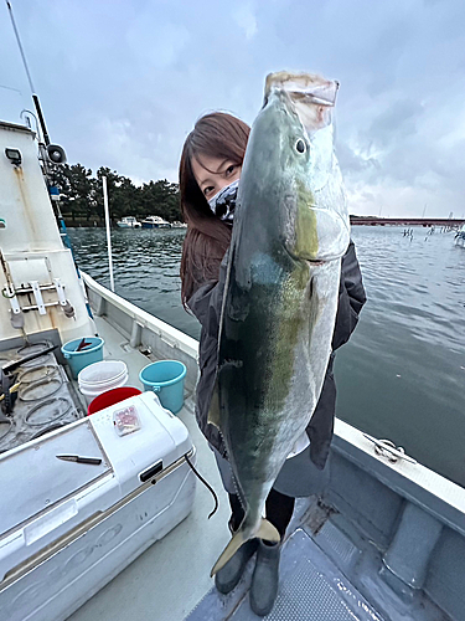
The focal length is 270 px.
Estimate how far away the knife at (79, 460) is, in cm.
150.8
